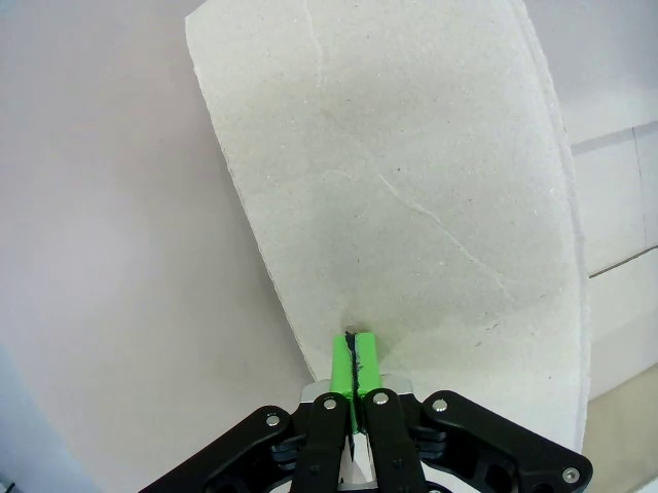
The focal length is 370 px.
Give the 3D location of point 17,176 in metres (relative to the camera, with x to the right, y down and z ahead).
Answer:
(-0.250, -0.061, 0.223)

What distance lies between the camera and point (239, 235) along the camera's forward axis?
0.737 feet

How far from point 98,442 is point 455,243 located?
1.271 feet

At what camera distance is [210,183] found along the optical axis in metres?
0.216

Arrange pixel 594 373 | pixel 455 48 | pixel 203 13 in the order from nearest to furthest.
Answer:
1. pixel 455 48
2. pixel 203 13
3. pixel 594 373

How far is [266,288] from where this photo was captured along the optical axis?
9.19 inches

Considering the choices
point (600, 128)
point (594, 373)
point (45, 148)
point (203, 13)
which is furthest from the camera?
point (594, 373)

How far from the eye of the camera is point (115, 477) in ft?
1.036

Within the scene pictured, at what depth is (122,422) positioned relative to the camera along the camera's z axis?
0.284 m

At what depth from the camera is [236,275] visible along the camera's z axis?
0.233m

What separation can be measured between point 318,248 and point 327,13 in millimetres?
94

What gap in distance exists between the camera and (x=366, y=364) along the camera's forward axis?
0.131 m

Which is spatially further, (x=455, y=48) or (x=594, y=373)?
(x=594, y=373)

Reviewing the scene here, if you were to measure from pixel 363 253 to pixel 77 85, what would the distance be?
9.01 inches

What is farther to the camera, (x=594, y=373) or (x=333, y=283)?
(x=594, y=373)

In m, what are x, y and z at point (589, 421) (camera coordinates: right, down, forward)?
(0.217, 0.141, 0.228)

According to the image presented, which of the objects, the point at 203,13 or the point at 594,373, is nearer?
the point at 203,13

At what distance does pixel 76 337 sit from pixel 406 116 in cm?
30.1

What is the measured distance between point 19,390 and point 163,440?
202 mm

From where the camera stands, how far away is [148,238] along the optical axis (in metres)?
0.229

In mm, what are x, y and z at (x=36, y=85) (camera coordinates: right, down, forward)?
(-222, -126, 201)

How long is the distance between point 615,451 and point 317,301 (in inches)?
10.28

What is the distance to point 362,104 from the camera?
12.8cm
